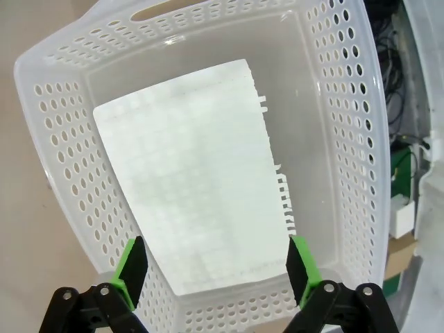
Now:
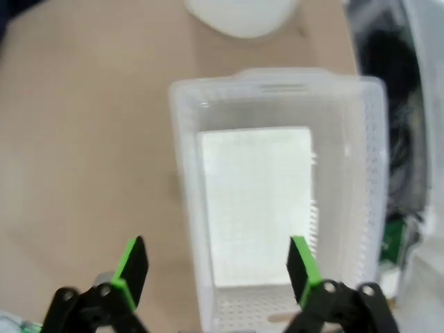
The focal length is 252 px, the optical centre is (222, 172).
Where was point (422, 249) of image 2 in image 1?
[433, 177]
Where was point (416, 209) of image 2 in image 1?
[422, 136]
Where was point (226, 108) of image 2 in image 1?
[117, 64]
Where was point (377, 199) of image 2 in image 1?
[375, 154]
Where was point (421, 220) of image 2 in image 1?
[429, 147]
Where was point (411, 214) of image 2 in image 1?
[417, 141]
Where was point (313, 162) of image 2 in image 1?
[266, 109]
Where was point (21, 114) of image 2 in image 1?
out of view
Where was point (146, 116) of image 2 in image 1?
hidden
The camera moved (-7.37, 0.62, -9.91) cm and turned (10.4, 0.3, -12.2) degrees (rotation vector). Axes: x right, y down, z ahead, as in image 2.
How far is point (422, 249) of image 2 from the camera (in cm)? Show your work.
In image 1: (433, 177)
Lens distortion: too large to triangulate
Depth by eye ≈ 109.7 cm
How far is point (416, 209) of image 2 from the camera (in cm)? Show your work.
In image 1: (422, 136)
Lens distortion: too large to triangulate
Depth by eye ≈ 115.2 cm
